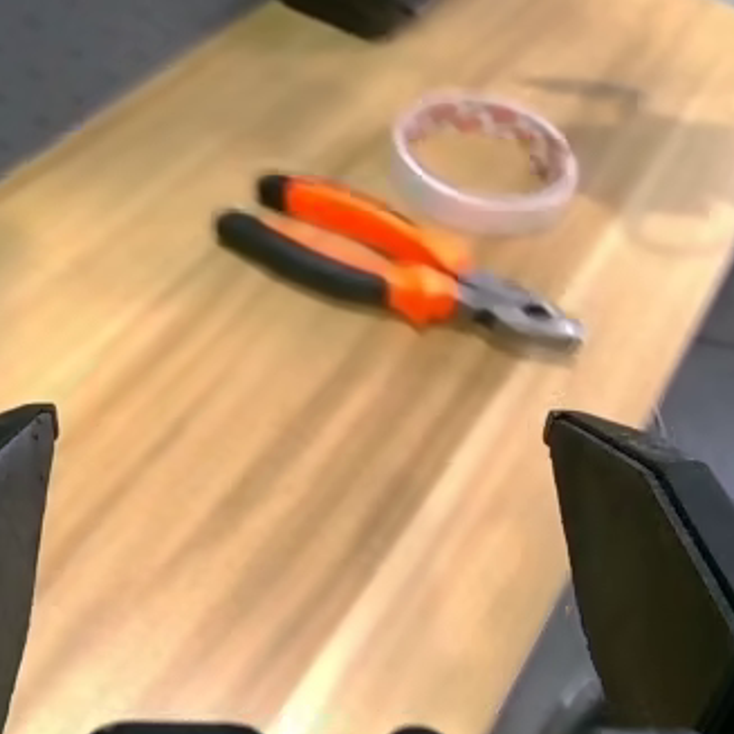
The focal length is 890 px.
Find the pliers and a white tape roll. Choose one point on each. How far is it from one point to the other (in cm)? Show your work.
Pliers: pixel (364, 254), depth ≈ 38.4 cm
White tape roll: pixel (459, 111), depth ≈ 45.1 cm
Gap in the image plane ≈ 10.2 cm
Depth gap = 45.1 - 38.4 = 6.7 cm
Total distance = sqrt(gap in the image plane^2 + depth gap^2) = sqrt(10.2^2 + 6.7^2) = 12.2 cm
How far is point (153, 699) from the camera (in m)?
0.262
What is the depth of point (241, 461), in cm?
31.5
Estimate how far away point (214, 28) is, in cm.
48.1
